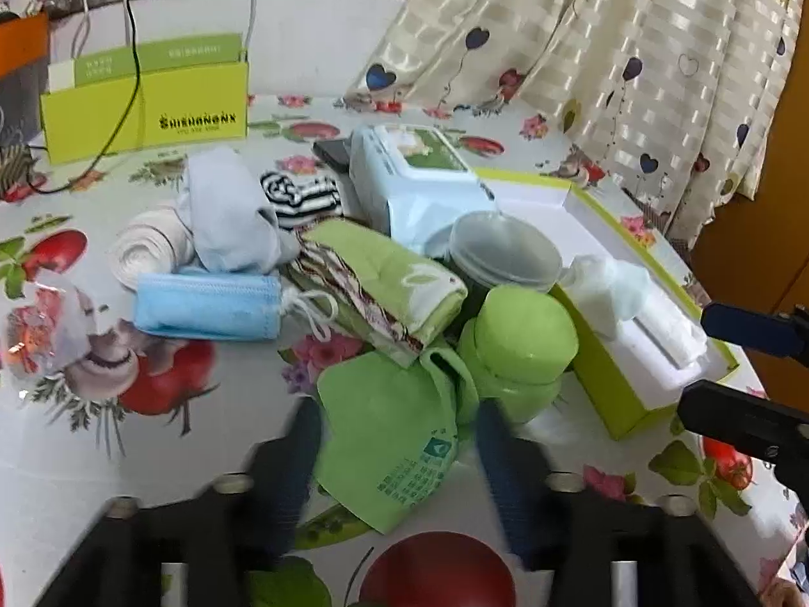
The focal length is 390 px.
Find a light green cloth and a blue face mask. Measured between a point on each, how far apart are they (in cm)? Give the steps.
Light green cloth: pixel (399, 425), depth ~ 18.4 cm
Blue face mask: pixel (196, 307), depth ~ 19.1 cm
Offset across the image ~ 12.2 cm
Depth offset = 19.1 - 18.4 = 0.7 cm
Total distance = sqrt(offset across the image**2 + depth offset**2) = sqrt(12.2**2 + 0.7**2) = 12.2 cm
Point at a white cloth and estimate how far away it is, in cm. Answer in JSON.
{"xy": [153, 243], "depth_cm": 19.0}
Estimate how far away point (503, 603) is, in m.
0.131
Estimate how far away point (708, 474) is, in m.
0.190
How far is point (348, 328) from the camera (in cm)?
22.1
